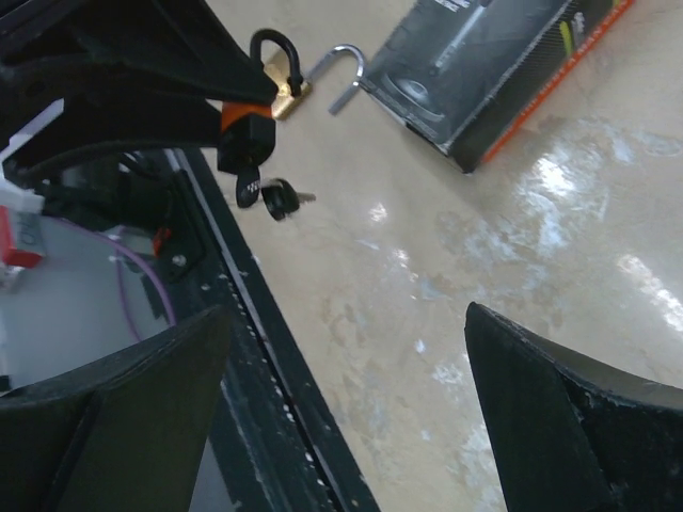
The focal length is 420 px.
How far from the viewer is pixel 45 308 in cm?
67.0

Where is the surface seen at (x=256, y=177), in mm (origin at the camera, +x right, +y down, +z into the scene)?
(-50, -46, 227)

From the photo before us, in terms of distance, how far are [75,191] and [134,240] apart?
0.496 feet

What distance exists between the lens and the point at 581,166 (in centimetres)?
29.8

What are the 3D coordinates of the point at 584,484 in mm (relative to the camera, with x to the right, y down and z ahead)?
(42, 40, 74)

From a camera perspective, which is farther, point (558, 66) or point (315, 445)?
point (315, 445)

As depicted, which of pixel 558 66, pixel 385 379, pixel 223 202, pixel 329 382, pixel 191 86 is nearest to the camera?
pixel 191 86

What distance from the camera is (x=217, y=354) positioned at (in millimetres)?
135

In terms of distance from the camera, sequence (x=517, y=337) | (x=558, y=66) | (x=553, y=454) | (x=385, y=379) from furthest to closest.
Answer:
1. (x=385, y=379)
2. (x=558, y=66)
3. (x=517, y=337)
4. (x=553, y=454)

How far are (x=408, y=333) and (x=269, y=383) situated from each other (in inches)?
6.21

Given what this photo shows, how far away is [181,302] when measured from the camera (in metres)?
0.498

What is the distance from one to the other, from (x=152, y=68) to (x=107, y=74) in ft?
0.061

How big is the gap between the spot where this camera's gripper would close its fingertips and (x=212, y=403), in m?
0.053

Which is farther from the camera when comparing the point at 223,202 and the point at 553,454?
the point at 223,202

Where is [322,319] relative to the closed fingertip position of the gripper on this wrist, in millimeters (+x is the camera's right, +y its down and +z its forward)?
(-24, 36, 249)

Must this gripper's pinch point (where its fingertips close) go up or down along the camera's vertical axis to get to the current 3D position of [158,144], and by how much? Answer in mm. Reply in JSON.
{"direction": "up", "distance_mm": 84}

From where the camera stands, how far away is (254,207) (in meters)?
0.461

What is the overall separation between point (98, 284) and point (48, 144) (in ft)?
1.505

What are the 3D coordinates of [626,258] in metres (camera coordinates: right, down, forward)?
(0.185, -0.003, 0.277)

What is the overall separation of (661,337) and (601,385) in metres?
0.243

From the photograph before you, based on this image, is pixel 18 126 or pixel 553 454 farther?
pixel 18 126

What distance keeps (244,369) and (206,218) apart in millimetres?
187

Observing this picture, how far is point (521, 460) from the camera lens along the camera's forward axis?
0.100 metres

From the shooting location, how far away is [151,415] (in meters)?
0.091

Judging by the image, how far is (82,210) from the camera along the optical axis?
0.418 meters

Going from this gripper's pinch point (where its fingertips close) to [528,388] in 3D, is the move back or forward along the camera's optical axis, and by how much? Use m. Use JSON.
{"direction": "back", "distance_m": 0.054}

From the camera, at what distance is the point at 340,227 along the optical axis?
0.399 m
